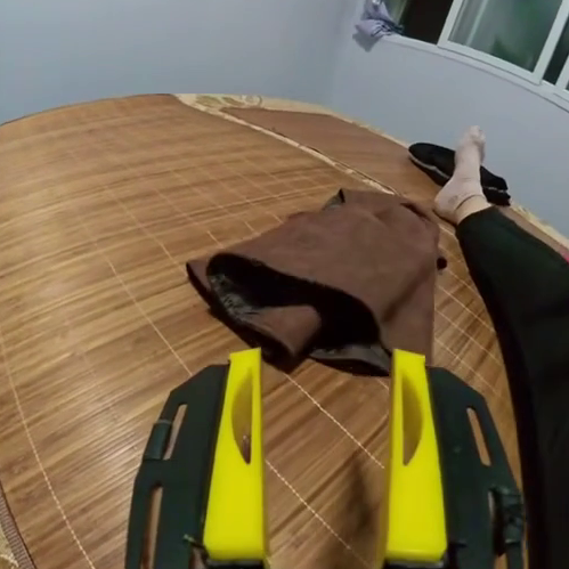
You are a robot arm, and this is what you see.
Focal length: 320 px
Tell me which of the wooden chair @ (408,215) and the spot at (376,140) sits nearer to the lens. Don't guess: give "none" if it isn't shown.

none

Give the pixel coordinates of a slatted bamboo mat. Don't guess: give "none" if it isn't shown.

(111,235)

